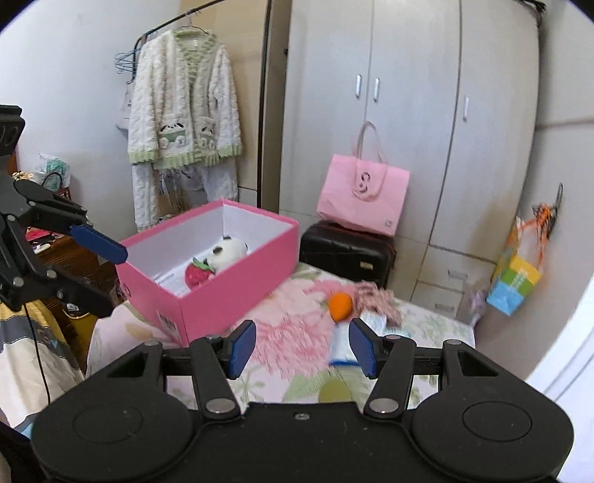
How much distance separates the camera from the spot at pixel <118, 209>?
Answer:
144.6 cm.
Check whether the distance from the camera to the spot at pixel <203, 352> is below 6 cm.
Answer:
Nope.
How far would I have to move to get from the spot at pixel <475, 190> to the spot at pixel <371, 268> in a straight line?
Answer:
53.6 cm.
